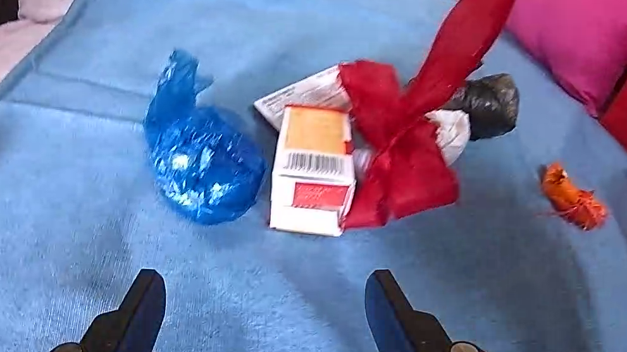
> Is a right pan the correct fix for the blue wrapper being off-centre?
No.
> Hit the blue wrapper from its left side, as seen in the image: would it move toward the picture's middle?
Yes.
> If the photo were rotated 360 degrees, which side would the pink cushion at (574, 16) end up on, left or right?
Right.
